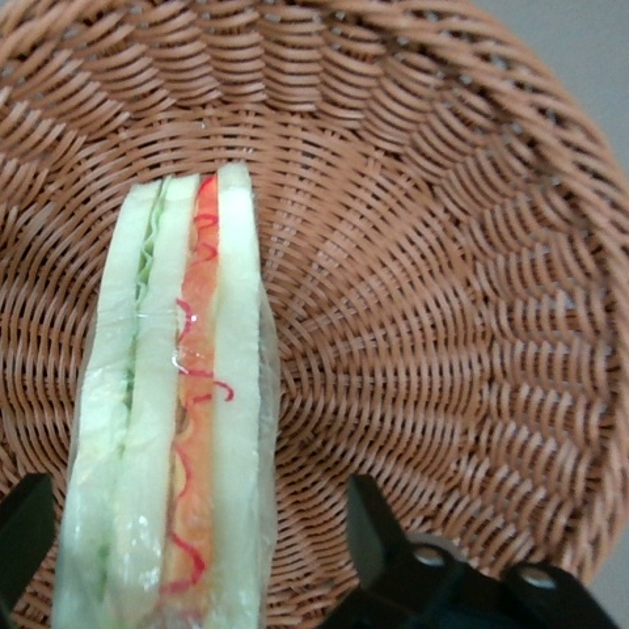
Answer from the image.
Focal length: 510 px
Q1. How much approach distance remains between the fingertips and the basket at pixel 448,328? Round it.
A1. 5 cm.

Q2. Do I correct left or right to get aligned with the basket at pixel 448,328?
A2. Right.

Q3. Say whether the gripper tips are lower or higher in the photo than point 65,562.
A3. Higher.

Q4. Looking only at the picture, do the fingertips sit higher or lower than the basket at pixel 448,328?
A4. Lower.

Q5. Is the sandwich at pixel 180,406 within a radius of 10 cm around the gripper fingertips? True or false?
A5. True.

